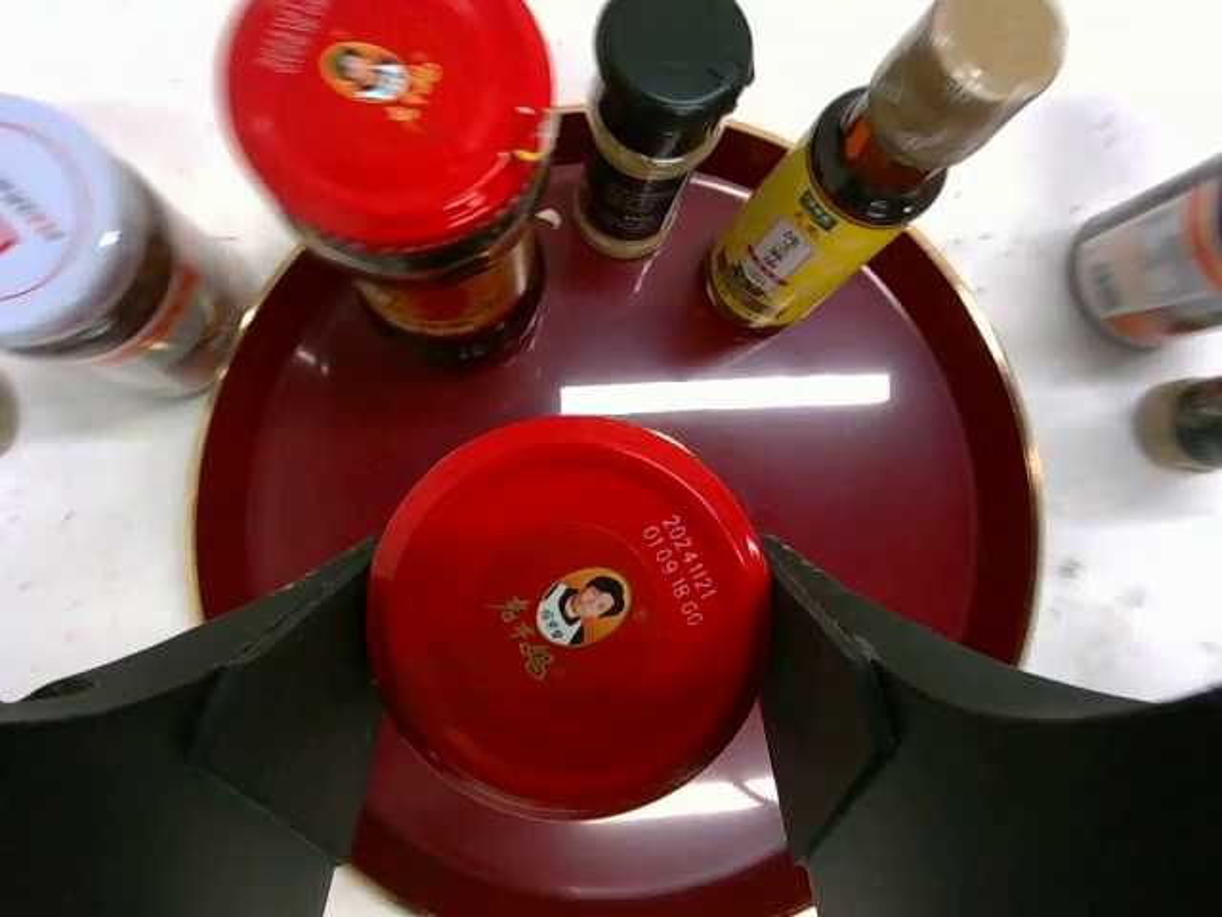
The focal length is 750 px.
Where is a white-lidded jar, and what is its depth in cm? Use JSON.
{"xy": [111, 295], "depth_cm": 18.9}
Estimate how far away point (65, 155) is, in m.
0.181
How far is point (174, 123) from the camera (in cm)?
27.6
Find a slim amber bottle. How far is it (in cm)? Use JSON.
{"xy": [863, 172], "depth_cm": 17.7}
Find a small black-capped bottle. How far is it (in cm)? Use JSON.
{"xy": [676, 71], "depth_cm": 18.4}
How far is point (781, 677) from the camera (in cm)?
12.1
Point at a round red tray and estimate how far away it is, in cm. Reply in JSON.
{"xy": [884, 457], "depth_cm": 29.3}
